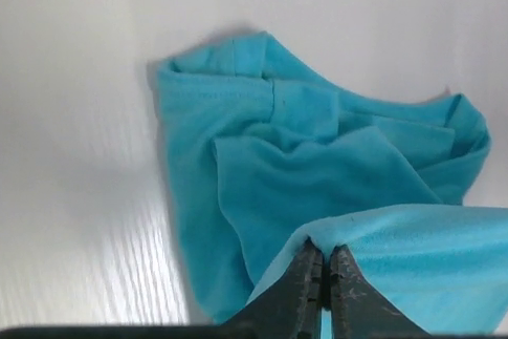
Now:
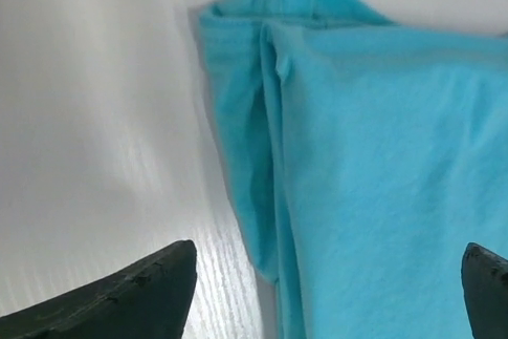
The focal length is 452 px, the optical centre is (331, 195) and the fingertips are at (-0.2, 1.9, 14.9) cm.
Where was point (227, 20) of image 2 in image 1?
[183, 75]
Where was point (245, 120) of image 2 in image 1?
[195, 161]
